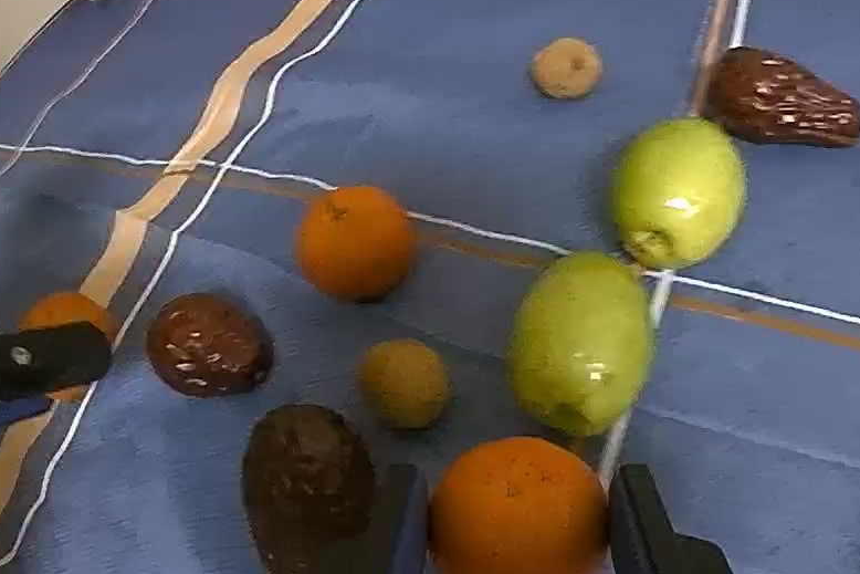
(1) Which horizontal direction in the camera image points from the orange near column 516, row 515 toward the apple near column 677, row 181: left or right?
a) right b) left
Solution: a) right
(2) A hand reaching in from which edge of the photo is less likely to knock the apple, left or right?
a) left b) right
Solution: a) left
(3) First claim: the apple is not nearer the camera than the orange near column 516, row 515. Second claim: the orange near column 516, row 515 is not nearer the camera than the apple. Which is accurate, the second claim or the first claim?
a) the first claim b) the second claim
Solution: a) the first claim
